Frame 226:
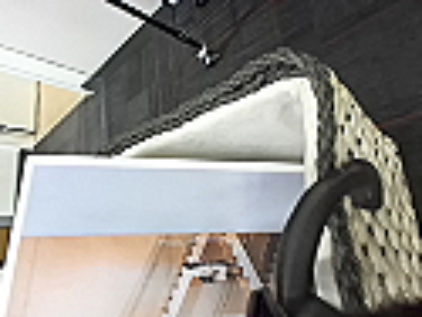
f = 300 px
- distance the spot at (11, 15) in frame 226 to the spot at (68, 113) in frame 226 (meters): 1.07
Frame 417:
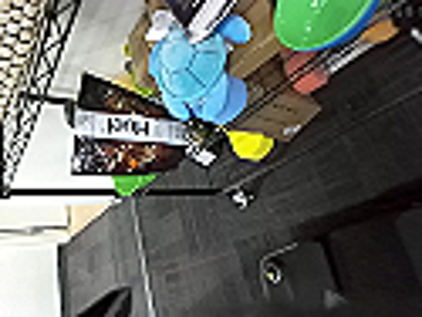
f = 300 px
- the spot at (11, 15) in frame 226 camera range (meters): 1.51
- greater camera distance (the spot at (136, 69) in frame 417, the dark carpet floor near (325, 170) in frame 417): dark carpet floor near (325, 170) in frame 417
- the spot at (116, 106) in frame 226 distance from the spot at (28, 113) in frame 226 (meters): 1.72
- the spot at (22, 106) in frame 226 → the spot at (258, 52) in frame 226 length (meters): 2.83
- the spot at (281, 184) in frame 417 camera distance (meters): 1.26
